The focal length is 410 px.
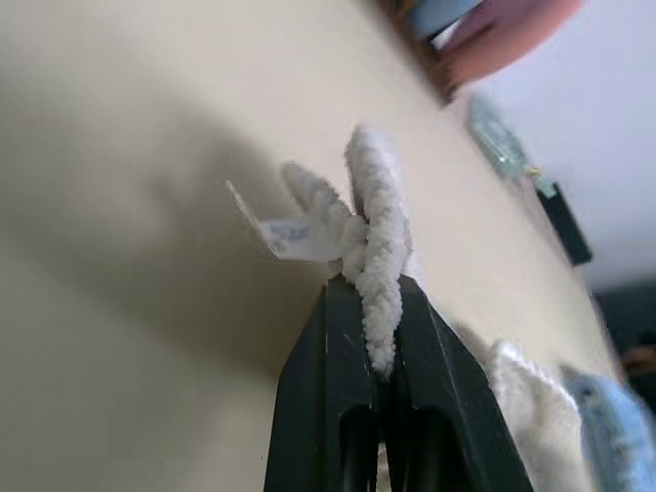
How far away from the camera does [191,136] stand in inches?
5.83

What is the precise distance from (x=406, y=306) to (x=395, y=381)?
0.01 metres

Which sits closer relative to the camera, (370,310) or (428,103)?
(370,310)

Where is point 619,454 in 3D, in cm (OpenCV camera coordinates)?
(29.0, 20.6, 39.6)

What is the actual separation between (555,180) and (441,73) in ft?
1.55

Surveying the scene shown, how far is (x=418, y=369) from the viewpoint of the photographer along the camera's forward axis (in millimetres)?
61

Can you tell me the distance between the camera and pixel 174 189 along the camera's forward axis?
0.13 meters

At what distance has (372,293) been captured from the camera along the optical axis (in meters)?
0.07

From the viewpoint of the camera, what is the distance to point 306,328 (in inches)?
2.70

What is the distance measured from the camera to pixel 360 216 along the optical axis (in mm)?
96

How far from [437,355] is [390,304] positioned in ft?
0.04

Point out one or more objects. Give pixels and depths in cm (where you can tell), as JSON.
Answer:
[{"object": "small white tag", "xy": [277, 231]}, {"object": "white cording", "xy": [374, 256], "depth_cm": 7.8}]

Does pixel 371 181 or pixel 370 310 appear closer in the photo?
pixel 370 310

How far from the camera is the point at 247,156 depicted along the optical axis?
6.63 inches

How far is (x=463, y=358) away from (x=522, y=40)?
478mm

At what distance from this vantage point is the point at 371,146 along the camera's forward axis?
10.5 cm

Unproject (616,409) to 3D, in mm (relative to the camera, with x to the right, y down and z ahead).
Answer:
(303, 170, 418)

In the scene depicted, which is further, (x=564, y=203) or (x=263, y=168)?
(x=564, y=203)
